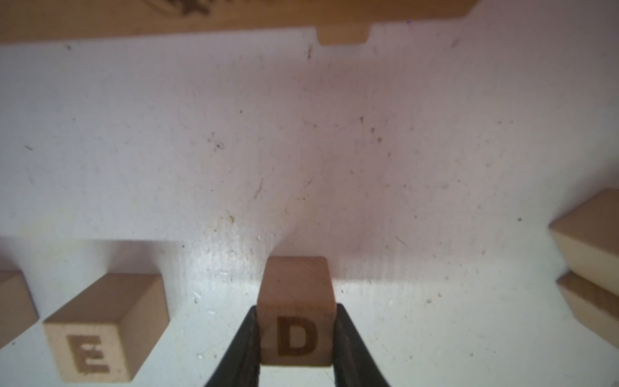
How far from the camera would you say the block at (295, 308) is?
81 millimeters

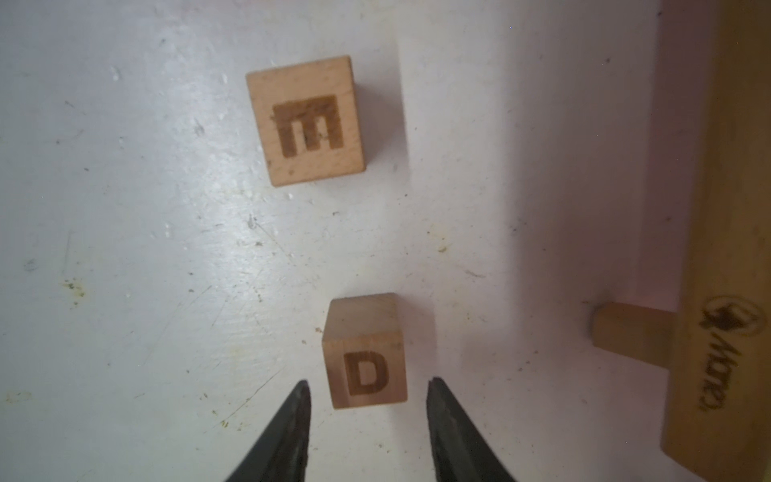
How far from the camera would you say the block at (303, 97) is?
79 millimeters

